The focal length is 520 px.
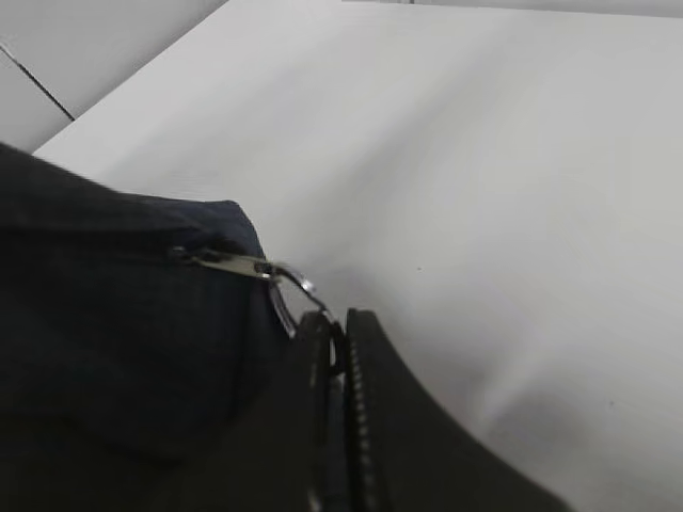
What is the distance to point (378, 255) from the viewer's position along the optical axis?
0.265 m

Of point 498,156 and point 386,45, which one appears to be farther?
point 386,45

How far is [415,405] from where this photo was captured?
8.0 centimetres

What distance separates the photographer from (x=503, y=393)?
0.631 feet

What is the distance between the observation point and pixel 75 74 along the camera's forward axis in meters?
0.739

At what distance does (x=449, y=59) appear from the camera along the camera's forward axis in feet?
1.169

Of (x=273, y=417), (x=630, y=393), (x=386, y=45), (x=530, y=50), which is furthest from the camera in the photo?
(x=386, y=45)

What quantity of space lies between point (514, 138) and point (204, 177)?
0.236 m

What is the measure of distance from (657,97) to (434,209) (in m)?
0.114

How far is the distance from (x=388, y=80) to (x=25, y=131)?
60.5cm

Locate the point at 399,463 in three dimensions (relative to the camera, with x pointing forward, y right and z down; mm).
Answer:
(65, 7, 28)

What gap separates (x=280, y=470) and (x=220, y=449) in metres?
0.010

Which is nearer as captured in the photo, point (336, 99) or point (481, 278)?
point (481, 278)

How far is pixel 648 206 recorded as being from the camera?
212mm

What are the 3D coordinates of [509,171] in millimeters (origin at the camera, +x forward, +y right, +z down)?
(262, 82, -33)

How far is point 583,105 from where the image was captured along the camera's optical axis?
10.50 inches

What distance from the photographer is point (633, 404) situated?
0.170 metres
